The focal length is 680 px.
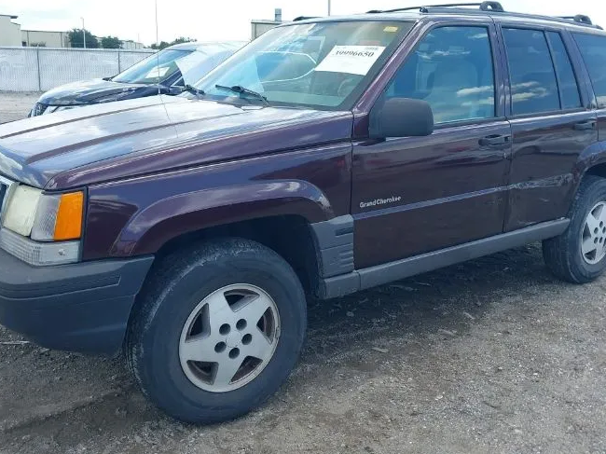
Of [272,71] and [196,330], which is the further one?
[272,71]

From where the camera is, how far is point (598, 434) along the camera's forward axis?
3190 millimetres

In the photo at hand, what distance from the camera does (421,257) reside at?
3.86m

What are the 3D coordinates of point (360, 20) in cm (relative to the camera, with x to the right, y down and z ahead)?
(35, -125, 405)

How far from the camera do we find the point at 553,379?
12.1ft

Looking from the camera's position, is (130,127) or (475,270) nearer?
(130,127)

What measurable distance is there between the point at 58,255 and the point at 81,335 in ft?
1.11

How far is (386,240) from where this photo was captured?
12.0ft

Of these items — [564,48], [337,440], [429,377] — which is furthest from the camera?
[564,48]

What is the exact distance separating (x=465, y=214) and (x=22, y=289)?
8.15 feet

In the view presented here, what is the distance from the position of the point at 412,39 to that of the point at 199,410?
225 cm

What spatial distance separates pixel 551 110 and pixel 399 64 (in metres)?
1.47

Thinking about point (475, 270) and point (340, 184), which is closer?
point (340, 184)

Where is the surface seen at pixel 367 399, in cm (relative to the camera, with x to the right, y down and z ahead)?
(33, 87, 346)

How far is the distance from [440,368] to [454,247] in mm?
723

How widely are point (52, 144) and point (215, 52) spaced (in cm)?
630

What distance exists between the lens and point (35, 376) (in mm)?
3670

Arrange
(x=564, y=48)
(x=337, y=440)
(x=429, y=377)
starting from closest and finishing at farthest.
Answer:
(x=337, y=440) < (x=429, y=377) < (x=564, y=48)

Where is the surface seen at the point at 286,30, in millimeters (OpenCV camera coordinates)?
(-110, -1332, 4536)

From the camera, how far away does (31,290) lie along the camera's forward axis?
266cm

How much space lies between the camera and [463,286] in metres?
5.09

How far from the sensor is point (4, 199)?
2.96m

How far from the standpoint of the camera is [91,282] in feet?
8.95
